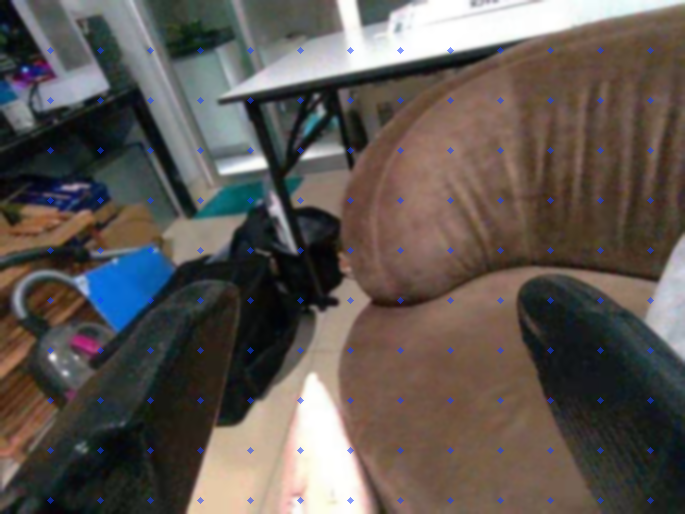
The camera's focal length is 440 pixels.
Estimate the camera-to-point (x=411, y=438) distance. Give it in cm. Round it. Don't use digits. fifty-six centimetres
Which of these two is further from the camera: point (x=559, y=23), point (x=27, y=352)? point (x=27, y=352)
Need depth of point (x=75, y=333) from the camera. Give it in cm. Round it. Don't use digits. one hundred eighteen centimetres
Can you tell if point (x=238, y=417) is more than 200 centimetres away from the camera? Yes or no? no
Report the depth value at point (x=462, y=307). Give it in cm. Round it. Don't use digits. seventy-three centimetres
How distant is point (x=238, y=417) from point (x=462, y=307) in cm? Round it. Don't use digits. seventy centimetres
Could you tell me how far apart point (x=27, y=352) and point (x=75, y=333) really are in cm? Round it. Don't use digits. twelve centimetres
